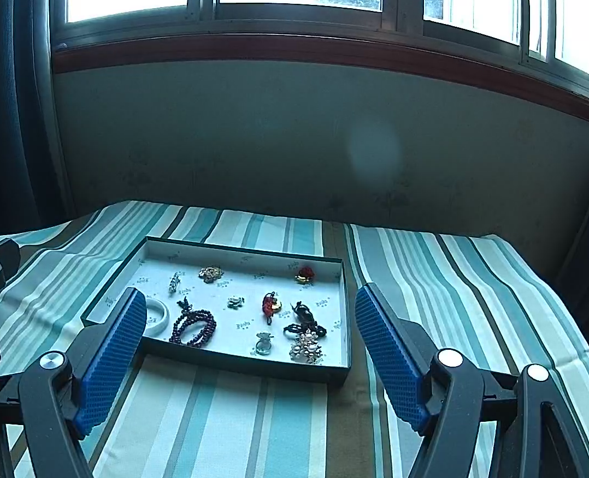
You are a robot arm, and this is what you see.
Along the optical axis, the spot at x=99, y=9 is offset behind the spot at x=149, y=378 by 42.2 centimeters.
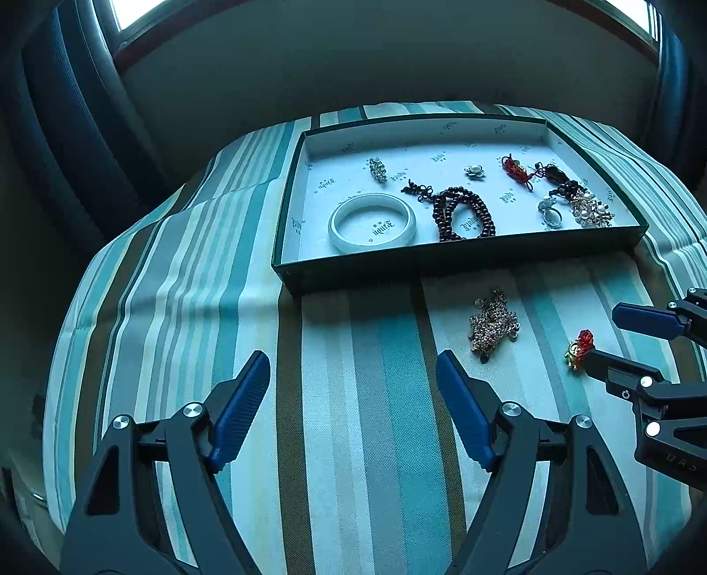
Along the optical axis, the spot at x=198, y=232 is offset behind the spot at x=536, y=237 by 11.5 centimeters.
